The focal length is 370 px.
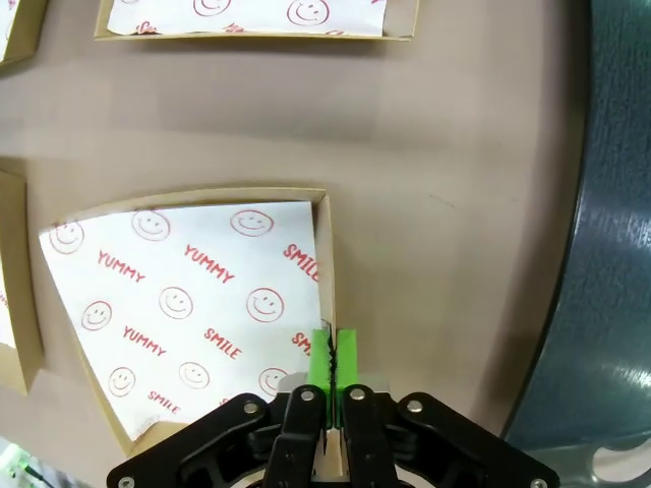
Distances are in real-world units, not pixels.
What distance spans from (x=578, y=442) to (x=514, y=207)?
0.167m

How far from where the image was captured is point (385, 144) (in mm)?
150

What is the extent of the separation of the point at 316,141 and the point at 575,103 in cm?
12.6

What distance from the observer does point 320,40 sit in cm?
14.0

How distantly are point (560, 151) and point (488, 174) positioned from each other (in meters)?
0.041

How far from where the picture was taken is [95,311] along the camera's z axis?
0.497 feet

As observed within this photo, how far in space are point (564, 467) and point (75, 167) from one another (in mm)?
343

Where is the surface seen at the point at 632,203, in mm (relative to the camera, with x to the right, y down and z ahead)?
(156, -25, 141)

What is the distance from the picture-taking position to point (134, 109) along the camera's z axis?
0.496 ft

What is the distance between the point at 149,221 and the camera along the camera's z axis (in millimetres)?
146

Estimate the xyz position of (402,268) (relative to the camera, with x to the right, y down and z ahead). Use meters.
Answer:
(0.034, 0.007, 0.163)

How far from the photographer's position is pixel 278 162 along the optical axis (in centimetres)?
15.4

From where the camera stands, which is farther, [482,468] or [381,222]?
[381,222]

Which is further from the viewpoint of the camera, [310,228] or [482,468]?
[310,228]

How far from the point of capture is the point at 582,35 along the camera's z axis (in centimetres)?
12.8

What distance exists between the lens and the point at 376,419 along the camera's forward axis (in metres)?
0.089
